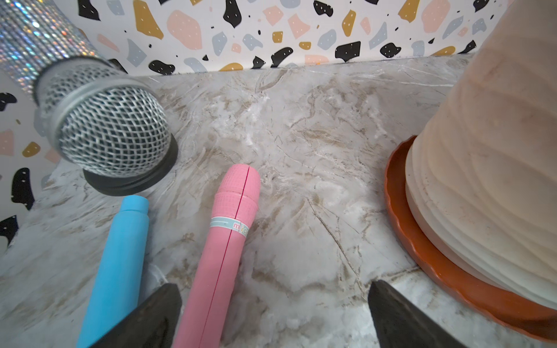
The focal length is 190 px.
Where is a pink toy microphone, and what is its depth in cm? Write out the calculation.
Position in the image: (231, 240)
Edges: (202, 254), (239, 264)
Apparent span = sqrt((239 - 202)^2 + (264 - 254)^2) = 38 px
True span ≈ 3.3 cm
Depth = focal length * true span / apparent span = 190 * 3.3 / 38 = 16.5 cm
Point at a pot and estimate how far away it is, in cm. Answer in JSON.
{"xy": [488, 168], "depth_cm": 12.9}
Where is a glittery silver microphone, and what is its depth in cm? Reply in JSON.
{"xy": [106, 129], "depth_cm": 8.6}
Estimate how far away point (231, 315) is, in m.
0.171
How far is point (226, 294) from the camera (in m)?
0.158
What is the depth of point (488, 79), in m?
0.127
